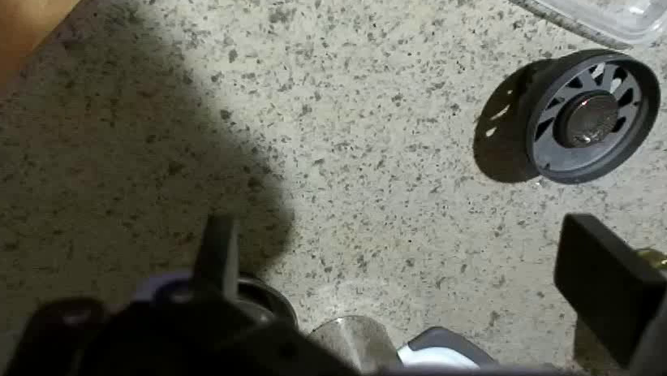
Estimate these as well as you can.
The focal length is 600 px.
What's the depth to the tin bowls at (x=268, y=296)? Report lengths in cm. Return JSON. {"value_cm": 46.2}
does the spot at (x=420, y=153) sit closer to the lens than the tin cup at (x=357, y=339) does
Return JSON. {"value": true}
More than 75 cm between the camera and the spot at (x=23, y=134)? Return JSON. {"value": false}
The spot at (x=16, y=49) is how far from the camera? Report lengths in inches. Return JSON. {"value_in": 13.2}
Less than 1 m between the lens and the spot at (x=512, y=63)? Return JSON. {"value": true}
